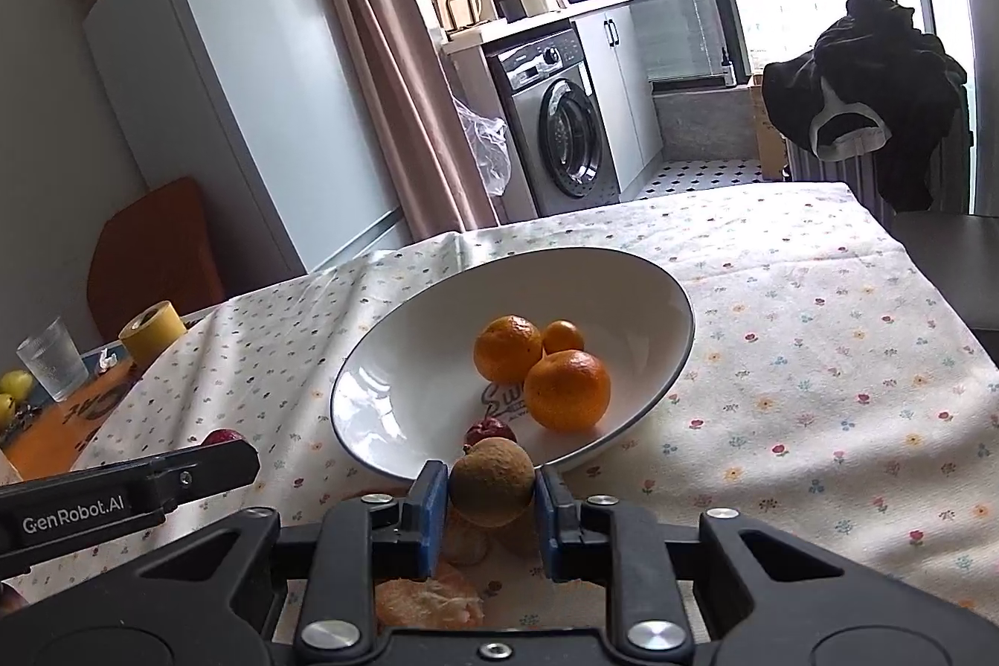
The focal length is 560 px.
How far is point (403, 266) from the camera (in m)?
0.532
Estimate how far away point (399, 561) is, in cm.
9.1
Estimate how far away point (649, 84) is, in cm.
247.3
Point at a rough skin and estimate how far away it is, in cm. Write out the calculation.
Position in the image: (492, 480)
Edge pixels: (492, 438), (492, 529)
Size in the image = 529 − 438 = 91 px
Physical size ≈ 2.3 cm
Depth = focal length × physical size / size in the image = 560 × 2.3 / 91 = 14.2 cm
